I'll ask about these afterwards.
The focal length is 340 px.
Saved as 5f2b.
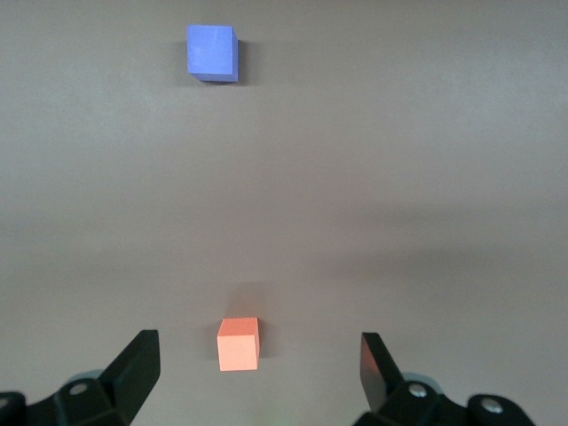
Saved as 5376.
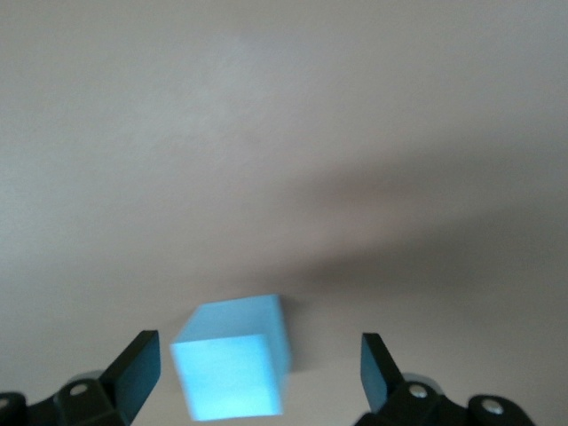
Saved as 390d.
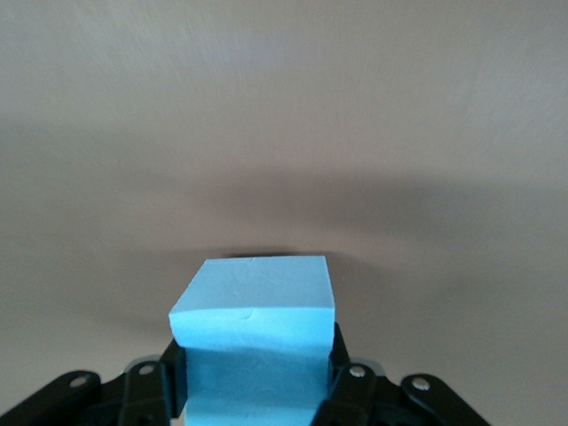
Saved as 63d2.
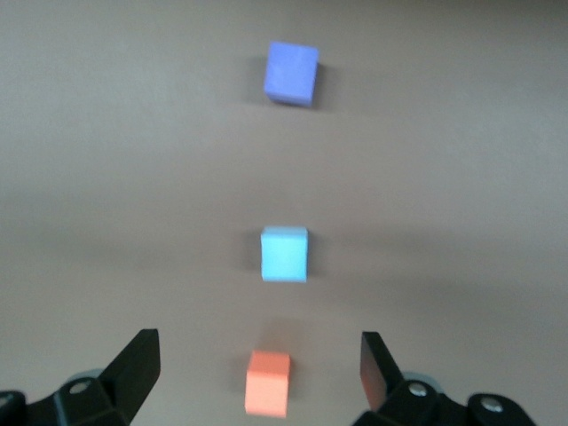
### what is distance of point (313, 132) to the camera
~48.8 centimetres

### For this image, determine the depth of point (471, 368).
~53.7 centimetres

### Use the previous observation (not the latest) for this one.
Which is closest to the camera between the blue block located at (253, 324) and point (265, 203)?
the blue block located at (253, 324)

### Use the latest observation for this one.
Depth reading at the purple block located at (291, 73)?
~41.9 centimetres

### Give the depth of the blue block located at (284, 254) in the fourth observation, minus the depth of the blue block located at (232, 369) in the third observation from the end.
27.5 centimetres

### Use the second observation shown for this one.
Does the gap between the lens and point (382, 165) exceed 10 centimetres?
yes

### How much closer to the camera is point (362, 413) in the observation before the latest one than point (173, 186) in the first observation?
45.7 centimetres

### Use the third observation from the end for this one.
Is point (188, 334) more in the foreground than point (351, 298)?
yes

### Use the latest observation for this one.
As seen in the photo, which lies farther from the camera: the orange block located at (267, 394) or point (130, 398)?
the orange block located at (267, 394)

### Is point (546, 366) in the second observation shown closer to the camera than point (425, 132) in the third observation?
no

